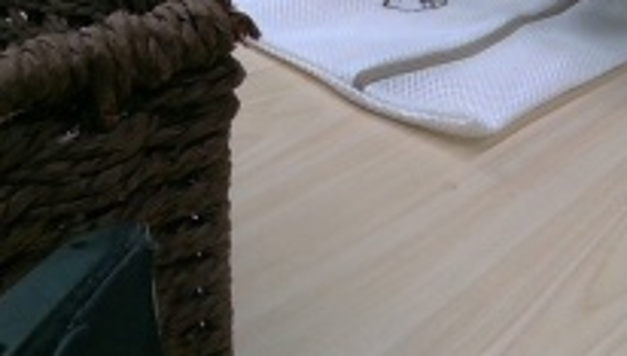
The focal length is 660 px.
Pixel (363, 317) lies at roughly 0.226 m from the camera.
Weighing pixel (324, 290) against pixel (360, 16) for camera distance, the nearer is pixel (324, 290).
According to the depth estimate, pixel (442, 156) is 0.308 m from the camera.
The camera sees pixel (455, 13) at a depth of 0.454 m.
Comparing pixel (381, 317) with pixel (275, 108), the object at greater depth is pixel (275, 108).
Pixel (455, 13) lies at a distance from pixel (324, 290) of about 0.282 m.
